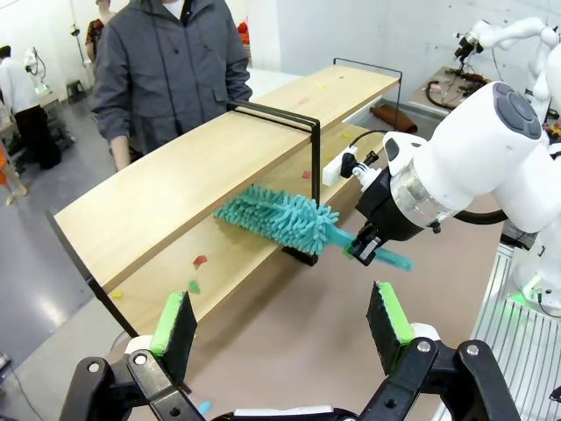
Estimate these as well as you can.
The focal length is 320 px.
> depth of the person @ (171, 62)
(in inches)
approx. 31.1 inches
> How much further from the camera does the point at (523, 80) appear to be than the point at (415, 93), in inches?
approx. 20.1 inches
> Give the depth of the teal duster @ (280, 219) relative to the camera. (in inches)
approx. 20.9 inches
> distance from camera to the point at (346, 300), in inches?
approx. 26.0 inches
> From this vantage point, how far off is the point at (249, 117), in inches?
approx. 22.3 inches
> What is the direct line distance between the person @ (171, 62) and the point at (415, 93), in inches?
approx. 63.2 inches
